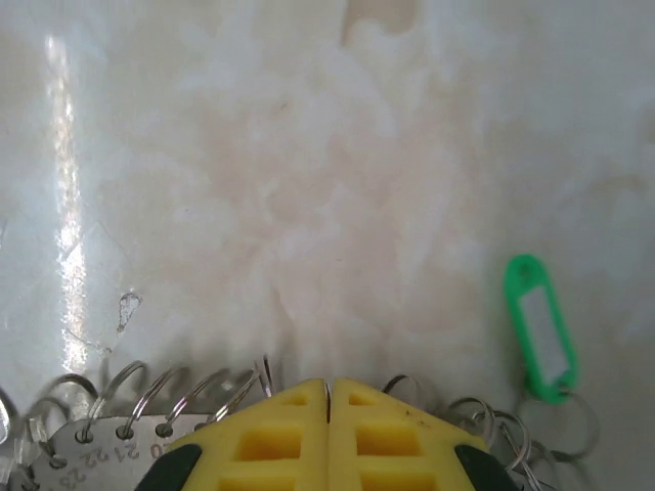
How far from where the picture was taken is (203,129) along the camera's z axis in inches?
4.84

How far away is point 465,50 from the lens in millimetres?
131

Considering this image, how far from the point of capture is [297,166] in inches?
4.95

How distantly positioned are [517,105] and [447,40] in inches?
1.24

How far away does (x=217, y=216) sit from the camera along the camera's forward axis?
12.3cm

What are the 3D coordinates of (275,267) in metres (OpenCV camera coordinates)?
(-0.016, 0.005, 0.125)

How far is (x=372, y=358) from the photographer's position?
0.419 ft

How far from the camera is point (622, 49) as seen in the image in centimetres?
13.7

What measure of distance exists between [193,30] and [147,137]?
3.6 cm

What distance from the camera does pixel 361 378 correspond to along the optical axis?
0.127m

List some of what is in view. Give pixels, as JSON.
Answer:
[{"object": "keyring", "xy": [126, 429]}]

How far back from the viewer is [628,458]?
0.136 metres

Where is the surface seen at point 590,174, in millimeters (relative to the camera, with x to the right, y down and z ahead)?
(89, -26, 135)

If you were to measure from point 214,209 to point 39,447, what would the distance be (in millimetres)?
87

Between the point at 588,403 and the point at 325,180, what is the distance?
4.57 inches
